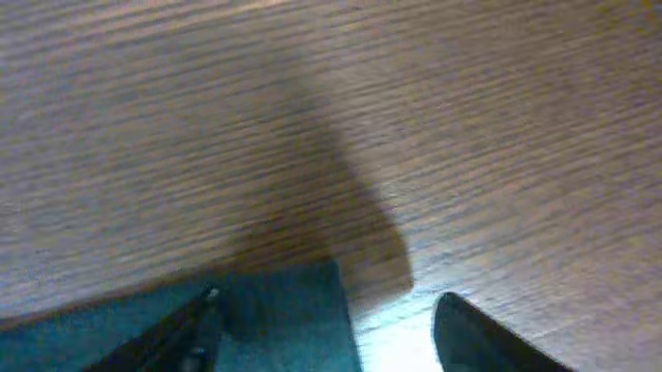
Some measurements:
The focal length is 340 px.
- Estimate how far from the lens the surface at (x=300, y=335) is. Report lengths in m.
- Approximately 0.10 m.
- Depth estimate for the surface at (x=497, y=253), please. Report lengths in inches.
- I'd estimate 4 in.
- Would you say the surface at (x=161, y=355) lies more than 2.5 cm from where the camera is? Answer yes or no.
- Yes.
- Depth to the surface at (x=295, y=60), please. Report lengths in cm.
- Maybe 10 cm.
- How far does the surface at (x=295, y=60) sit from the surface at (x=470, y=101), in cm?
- 6 cm or so.
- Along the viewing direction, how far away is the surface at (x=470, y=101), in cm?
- Its depth is about 11 cm.
